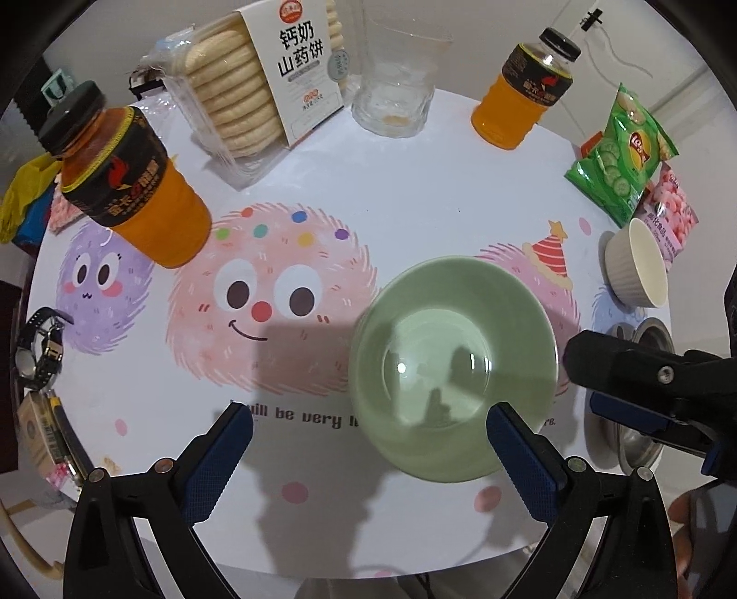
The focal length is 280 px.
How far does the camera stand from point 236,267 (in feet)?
0.67

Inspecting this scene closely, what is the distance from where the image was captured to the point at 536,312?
0.475 feet

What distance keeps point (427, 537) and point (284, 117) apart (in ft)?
1.26

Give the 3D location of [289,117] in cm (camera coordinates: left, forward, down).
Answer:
(7.0, 19.2, -17.5)

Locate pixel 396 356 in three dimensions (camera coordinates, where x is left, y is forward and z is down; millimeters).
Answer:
(-18, 189, 24)

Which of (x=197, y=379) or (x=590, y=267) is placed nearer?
(x=197, y=379)

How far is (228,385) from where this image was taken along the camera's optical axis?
0.627 ft

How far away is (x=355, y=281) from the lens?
215 mm

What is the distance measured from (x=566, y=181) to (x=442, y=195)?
20.7 cm

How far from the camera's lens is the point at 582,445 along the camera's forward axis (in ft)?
0.74

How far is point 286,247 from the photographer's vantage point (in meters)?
0.21

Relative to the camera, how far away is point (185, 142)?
0.21 m

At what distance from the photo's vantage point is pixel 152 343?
0.18m

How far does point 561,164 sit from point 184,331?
0.47 metres

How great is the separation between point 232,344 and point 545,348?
213mm

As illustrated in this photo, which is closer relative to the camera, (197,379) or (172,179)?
(172,179)

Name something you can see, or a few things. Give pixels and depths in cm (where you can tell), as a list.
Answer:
- round cartoon-printed tabletop [415,184]: 23.7 cm
- glass [396,92]

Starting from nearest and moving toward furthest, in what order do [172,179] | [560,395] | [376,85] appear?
1. [172,179]
2. [376,85]
3. [560,395]
